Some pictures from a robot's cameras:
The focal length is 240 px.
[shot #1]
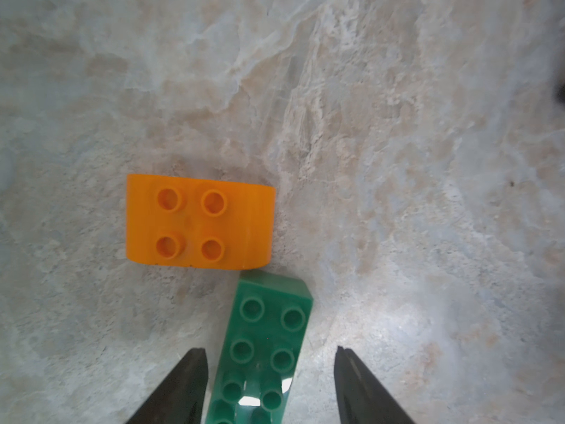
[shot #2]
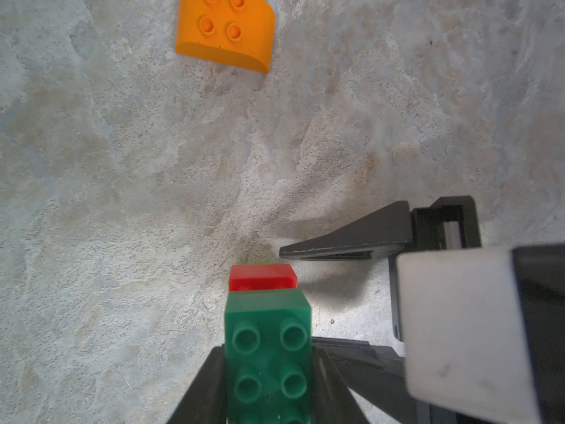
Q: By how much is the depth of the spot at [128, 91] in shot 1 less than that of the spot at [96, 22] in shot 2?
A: 5.2 cm.
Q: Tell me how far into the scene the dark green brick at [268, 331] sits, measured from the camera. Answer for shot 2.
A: 7.7 cm.
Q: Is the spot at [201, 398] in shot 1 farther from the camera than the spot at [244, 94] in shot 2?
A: No.
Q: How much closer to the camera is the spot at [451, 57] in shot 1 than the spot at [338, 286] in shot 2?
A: 8.2 cm.
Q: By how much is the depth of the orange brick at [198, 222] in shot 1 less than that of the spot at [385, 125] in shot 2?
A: 9.3 cm.
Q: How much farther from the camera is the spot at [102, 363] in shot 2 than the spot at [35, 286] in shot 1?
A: 7.3 cm.
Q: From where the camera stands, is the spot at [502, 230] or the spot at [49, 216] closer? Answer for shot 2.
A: The spot at [49, 216].
